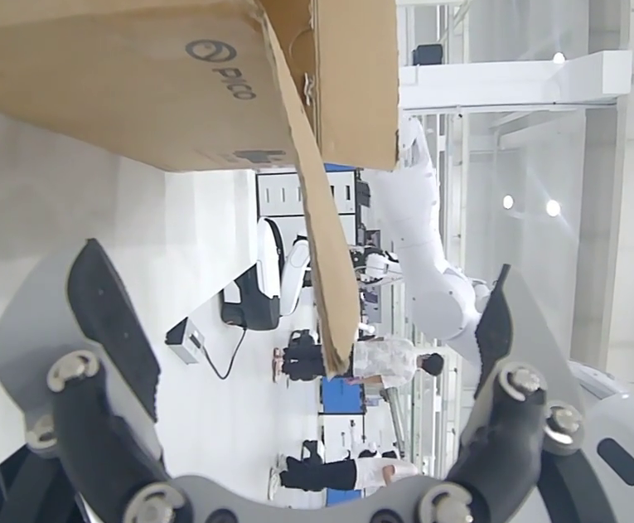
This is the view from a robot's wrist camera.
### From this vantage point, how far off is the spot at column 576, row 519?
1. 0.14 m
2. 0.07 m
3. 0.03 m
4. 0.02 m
2

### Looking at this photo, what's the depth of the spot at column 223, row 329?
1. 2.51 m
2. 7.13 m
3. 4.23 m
1

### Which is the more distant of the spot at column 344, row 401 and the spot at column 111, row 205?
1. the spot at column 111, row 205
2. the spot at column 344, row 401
2

